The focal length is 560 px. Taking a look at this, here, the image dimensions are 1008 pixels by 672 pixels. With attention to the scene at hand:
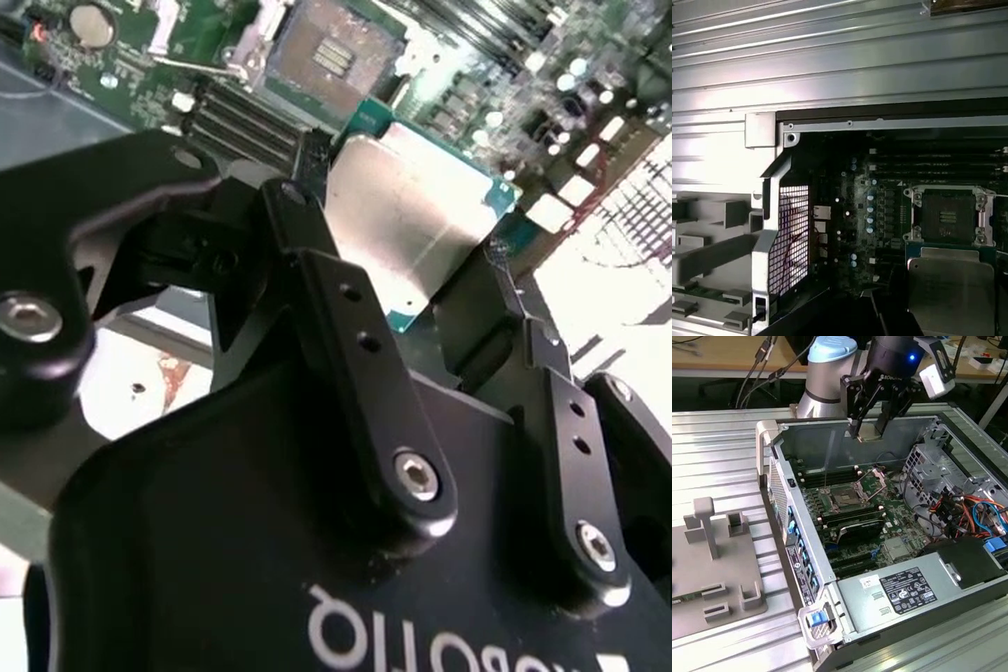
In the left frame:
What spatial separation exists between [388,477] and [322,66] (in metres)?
0.28

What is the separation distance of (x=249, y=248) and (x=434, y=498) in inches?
2.57

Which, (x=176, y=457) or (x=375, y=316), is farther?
(x=375, y=316)

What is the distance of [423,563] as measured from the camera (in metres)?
0.07

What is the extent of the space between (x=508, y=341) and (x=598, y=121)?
23.6 centimetres

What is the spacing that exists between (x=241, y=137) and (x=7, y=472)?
0.943ft

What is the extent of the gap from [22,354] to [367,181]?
0.332 feet

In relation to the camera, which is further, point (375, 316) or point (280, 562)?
point (375, 316)

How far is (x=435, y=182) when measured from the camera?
146 millimetres

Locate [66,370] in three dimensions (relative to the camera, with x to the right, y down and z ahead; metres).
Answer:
(-0.031, 0.004, 0.064)

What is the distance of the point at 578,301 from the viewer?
1.370ft

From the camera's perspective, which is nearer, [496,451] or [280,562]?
[280,562]

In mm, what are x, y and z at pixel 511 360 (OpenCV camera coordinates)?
(40, 6, 124)

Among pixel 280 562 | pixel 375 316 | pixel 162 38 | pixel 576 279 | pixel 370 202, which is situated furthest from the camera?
pixel 576 279

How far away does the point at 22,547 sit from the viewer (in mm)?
66

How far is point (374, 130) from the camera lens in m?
0.14

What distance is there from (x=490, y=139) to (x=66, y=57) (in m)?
0.24

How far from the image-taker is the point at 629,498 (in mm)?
111

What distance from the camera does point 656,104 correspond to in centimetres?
28.9

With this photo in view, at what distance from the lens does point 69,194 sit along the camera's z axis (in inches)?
3.35

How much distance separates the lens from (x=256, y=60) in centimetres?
28.9

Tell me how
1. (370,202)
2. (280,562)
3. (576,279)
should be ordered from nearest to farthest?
(280,562) → (370,202) → (576,279)

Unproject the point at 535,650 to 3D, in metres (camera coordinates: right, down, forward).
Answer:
(0.025, 0.039, 0.067)
